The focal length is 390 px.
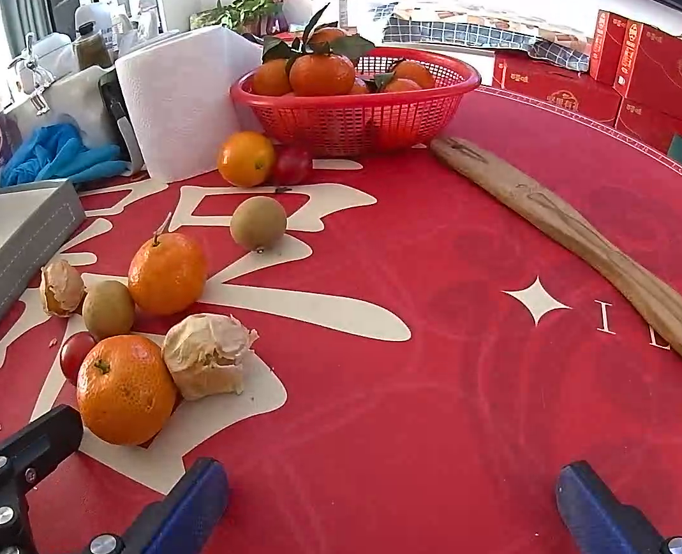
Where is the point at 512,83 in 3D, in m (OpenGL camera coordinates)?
(0.515, 0.648, -1.073)

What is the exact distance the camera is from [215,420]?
4.81 inches

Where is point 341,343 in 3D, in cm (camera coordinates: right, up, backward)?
(0.0, -2.4, -14.0)

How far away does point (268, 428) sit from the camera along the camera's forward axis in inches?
4.67

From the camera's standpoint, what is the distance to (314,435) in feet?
0.379

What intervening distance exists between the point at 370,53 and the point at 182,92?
0.526 ft

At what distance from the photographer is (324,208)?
206 millimetres

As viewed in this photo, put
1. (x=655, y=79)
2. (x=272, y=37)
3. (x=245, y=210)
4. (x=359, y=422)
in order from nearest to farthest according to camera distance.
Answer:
1. (x=359, y=422)
2. (x=245, y=210)
3. (x=272, y=37)
4. (x=655, y=79)

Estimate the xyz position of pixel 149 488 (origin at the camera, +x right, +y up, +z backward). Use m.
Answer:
(-0.066, -0.066, -0.105)

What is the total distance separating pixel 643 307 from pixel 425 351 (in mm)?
101

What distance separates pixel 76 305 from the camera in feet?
0.555

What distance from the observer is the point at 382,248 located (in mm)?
177

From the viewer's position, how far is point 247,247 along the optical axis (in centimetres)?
17.6

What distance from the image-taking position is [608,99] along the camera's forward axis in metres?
0.966

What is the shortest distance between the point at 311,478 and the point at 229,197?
17.2cm

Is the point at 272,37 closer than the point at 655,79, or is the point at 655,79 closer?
the point at 272,37

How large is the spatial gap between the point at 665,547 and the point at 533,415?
0.067 meters

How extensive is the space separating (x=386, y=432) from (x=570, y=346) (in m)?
0.078

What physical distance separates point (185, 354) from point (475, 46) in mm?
1481

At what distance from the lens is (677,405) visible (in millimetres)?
103

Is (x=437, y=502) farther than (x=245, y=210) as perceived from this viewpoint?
No

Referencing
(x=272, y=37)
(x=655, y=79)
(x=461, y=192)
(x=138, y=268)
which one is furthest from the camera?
(x=655, y=79)

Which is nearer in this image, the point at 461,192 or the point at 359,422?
the point at 359,422
